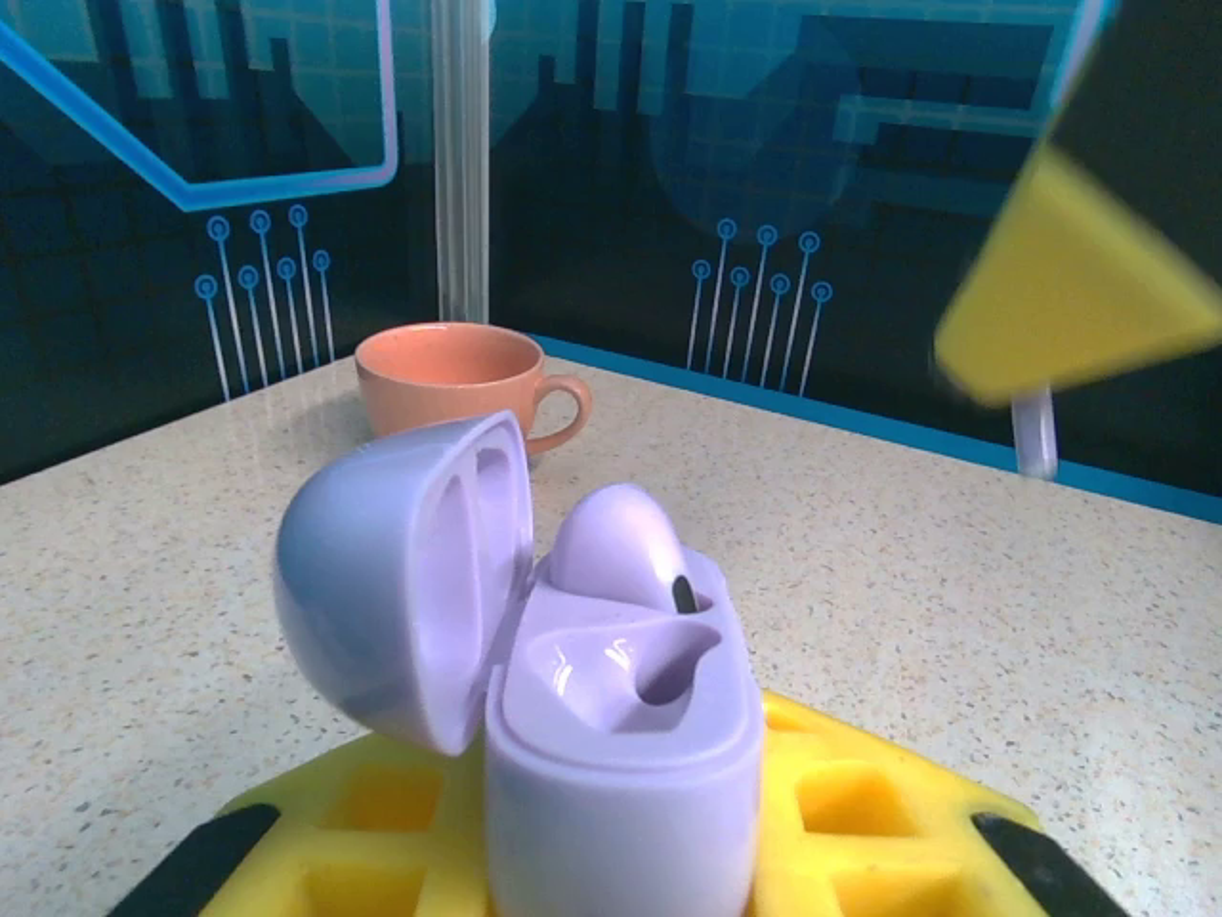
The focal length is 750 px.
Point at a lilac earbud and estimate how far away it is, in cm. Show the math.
Position in the image: (617, 553)
Edges: (560, 532), (682, 553)
Size in pixels = √((682 − 560)² + (553 − 532)²) = 124 px
Actual size ≈ 1.2 cm
Depth = focal length × actual size / size in pixels = 750 × 1.2 / 124 = 7.3 cm
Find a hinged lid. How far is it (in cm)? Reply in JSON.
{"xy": [405, 545], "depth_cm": 5.2}
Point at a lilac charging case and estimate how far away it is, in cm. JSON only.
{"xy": [617, 707], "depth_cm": 6.2}
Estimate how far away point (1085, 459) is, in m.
0.59
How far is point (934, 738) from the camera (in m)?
0.32
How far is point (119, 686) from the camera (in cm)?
31.0
